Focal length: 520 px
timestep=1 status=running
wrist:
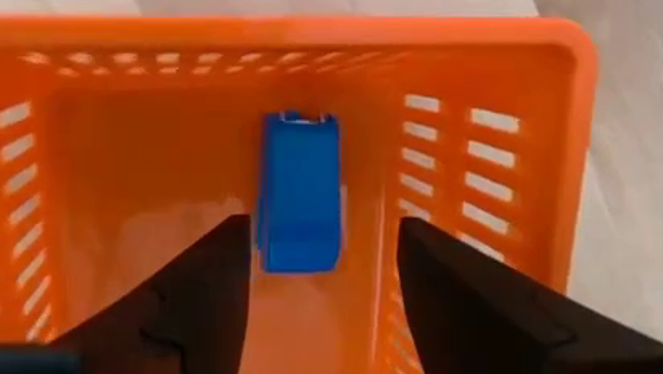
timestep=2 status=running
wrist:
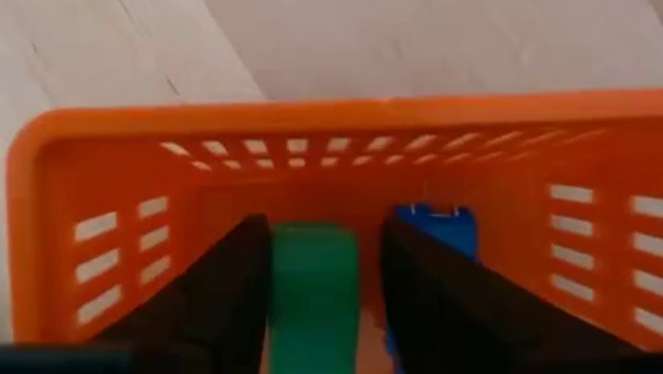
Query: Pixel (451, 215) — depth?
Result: 127mm
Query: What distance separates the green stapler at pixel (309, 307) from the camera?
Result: 97mm
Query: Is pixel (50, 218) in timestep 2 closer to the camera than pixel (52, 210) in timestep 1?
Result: Yes
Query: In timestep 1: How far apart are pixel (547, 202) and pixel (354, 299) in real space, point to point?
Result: 71mm
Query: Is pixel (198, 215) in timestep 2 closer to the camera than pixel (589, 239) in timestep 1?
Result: Yes
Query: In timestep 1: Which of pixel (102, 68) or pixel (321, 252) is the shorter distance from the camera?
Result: Pixel (102, 68)
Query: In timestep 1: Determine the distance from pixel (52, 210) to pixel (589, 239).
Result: 160mm
